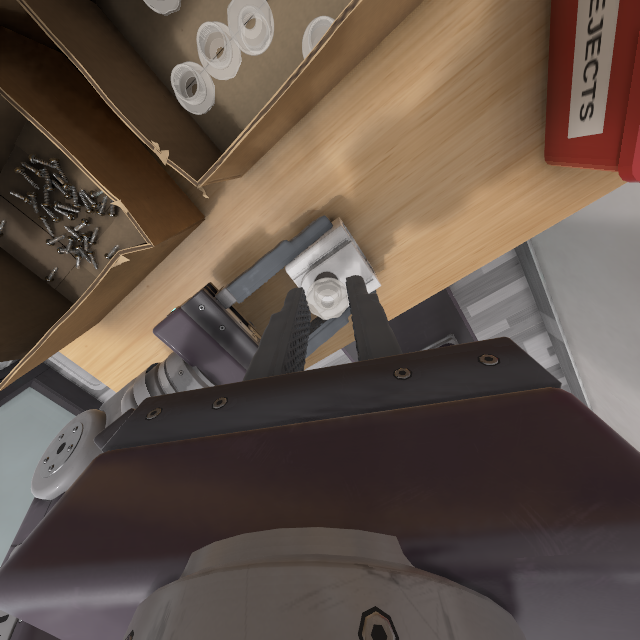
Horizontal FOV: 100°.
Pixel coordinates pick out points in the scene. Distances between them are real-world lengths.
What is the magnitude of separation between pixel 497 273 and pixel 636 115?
1.02 meters

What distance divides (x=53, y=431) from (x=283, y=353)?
166.1 centimetres

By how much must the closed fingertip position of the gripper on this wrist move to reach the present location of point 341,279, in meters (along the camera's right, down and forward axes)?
(0.011, -0.016, 0.021)

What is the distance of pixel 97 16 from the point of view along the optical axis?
0.17 meters

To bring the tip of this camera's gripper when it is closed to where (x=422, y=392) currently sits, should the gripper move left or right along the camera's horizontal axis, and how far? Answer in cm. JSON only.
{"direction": "right", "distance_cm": 1.8}

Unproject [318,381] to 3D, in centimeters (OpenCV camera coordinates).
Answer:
(0.0, 1.7, 7.2)

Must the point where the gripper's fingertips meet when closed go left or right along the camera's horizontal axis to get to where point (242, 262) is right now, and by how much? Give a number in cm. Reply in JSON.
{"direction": "left", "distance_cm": 8.3}

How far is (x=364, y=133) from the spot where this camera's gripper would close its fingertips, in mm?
141

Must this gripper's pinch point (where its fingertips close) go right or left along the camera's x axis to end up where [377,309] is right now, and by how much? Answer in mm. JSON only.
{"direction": "right", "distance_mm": 22}

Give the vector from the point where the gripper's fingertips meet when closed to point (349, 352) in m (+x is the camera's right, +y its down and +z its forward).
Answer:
(0.096, 0.128, 0.726)

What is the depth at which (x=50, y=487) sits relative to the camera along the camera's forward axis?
18.3cm

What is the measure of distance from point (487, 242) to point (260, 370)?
0.25 m

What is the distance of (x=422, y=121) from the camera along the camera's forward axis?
0.683 feet

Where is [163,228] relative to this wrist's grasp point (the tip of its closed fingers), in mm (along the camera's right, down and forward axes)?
(-118, -50, 5)

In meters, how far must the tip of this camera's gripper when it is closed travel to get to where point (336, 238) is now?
0.05

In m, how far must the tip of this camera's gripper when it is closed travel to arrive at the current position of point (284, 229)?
0.10

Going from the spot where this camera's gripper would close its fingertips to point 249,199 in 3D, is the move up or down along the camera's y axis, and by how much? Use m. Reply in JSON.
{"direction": "up", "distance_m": 0.093}

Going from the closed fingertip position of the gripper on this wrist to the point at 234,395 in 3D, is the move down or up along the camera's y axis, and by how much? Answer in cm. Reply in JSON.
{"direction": "down", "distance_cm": 3.7}

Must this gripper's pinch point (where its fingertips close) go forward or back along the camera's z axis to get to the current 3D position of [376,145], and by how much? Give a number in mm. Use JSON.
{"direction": "forward", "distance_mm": 31}

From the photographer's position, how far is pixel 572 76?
0.568 feet
